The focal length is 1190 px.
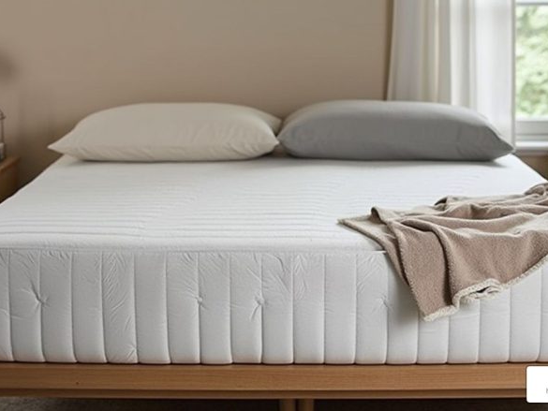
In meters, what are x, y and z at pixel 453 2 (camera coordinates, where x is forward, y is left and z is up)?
(4.45, -0.67, 0.76)

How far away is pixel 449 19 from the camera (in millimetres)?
4445

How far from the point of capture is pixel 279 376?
2.74 m

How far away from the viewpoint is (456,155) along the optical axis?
3.96 m

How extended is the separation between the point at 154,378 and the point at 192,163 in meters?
1.37

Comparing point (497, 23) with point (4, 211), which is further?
point (497, 23)

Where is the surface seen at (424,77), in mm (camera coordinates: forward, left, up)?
(4494, -569, 484)

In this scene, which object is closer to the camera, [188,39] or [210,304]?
[210,304]

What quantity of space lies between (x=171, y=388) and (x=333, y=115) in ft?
5.03

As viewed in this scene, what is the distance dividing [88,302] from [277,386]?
0.48 m

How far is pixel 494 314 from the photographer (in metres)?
2.73

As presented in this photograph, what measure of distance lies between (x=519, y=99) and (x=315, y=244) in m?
2.16

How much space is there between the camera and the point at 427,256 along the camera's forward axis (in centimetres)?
269

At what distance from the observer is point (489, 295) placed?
2.68 metres

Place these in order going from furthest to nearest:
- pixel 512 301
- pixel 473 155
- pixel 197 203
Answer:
pixel 473 155, pixel 197 203, pixel 512 301

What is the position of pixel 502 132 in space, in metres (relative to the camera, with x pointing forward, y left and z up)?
(4.48, -0.86, 0.28)

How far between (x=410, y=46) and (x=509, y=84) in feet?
1.30

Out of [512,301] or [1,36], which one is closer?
[512,301]

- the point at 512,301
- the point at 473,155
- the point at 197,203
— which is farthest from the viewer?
the point at 473,155

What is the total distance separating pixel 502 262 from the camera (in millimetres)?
2715

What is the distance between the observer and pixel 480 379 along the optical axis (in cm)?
274

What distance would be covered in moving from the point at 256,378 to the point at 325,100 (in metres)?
1.99

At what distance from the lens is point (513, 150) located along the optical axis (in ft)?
13.2
